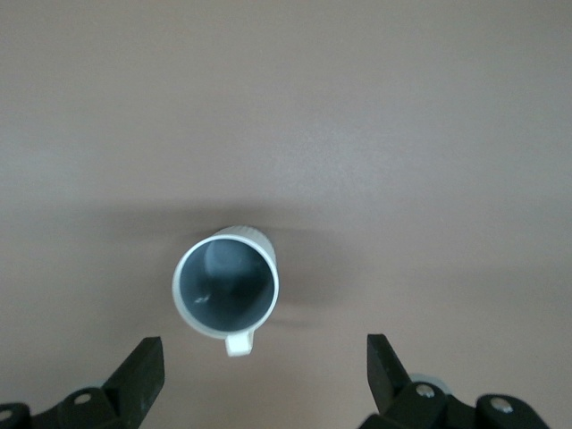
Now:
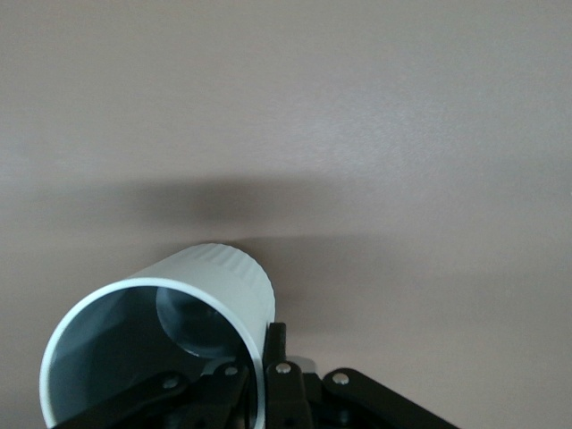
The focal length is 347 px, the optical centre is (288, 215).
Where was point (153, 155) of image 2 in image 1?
[192, 182]
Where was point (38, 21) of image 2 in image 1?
[131, 103]
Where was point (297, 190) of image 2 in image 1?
[277, 206]
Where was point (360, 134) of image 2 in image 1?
[315, 175]
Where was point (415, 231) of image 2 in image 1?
[346, 233]
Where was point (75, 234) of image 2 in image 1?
[141, 227]
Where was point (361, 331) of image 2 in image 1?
[314, 293]
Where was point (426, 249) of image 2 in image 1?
[353, 244]
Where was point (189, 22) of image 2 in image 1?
[219, 107]
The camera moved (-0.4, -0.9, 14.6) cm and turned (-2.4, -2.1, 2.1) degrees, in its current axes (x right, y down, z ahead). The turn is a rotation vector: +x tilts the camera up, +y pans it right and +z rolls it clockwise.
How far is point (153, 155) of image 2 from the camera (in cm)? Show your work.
Same point in image 1: (192, 182)
Lens distortion: small
With the camera's turn undone = (192, 182) rotated by (2.4, 2.1, -2.1) degrees = (204, 171)
Disparity in x = 204 - 153 = 51 px
Pixels from centre = 204 - 288 = -84 px
Depth = (focal length * move right - pixels from centre * move ahead) / disparity = (347 * (-0.4) - (-84) * 14.6) / 51 = (-138.8 - (-1226.4)) / 51 = 1087.6 / 51 = 21.3 cm
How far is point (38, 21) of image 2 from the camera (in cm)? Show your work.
Same point in image 1: (131, 103)
Lens distortion: small
With the camera's turn undone = (131, 103) rotated by (2.4, 2.1, -2.1) degrees = (140, 94)
Disparity in x = 140 - 38 = 102 px
Pixels from centre = 140 - 288 = -148 px
Depth = (focal length * move right - pixels from centre * move ahead) / disparity = (347 * (-0.4) - (-148) * 14.6) / 102 = (-138.8 - (-2160.8)) / 102 = 2022 / 102 = 19.8 cm
